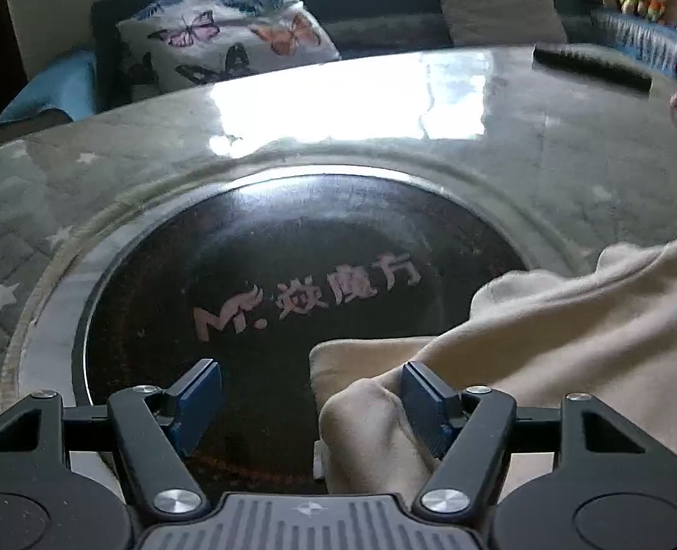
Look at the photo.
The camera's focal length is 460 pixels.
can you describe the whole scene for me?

a dark round glassy panel with pinkish lettering is set in a table covered with a clear, shiny cover over a star-patterned cloth. a beige cloth lies over the right side of it, and a black gripper reaches in from the bottom. behind the table there's a dark sofa with cushions, and a long black object sits near the far edge of the table.

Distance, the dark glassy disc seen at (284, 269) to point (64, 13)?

Around 185.3 cm

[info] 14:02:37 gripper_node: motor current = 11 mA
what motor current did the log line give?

11 mA

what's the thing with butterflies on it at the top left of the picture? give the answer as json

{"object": "cushion"}

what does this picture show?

a black gripper over a table with a dark round panel in it and a beige cloth lying partly across it, with a sofa in the background.

